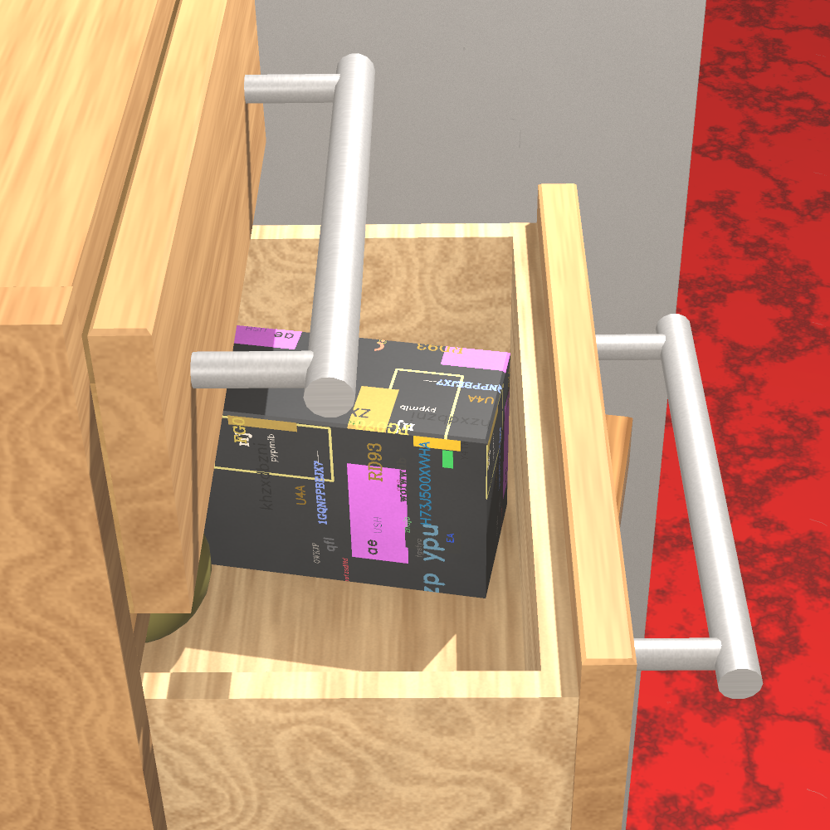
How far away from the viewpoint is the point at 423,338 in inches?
21.67

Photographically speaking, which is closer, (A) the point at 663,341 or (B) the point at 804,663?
(A) the point at 663,341

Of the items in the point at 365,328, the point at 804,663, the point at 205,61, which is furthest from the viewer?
the point at 804,663

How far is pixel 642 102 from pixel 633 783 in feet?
2.375

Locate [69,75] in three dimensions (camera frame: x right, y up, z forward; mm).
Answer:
(-75, 73, 363)

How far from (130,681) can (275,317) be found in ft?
0.703

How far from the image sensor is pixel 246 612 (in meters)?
0.482

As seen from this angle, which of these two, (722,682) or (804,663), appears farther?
(804,663)

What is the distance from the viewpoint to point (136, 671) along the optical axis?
0.357 m

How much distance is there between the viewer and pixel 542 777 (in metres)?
0.394

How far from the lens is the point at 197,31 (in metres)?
0.410

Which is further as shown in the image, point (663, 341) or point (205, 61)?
point (663, 341)

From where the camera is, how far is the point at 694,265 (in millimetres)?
2085

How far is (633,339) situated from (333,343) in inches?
6.91

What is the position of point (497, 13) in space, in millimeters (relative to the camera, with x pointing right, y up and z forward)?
(45, 218, 913)

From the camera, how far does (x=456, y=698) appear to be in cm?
37.7

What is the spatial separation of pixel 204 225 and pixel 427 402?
0.101m

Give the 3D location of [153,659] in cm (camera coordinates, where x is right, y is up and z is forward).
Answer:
(-7.3, -6.8, 46.9)

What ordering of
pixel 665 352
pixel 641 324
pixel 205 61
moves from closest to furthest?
pixel 205 61 < pixel 665 352 < pixel 641 324

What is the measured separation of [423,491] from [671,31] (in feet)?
1.675

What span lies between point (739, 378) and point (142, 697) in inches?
63.04

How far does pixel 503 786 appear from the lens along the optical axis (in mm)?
396

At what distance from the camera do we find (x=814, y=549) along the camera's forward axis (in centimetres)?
168.2
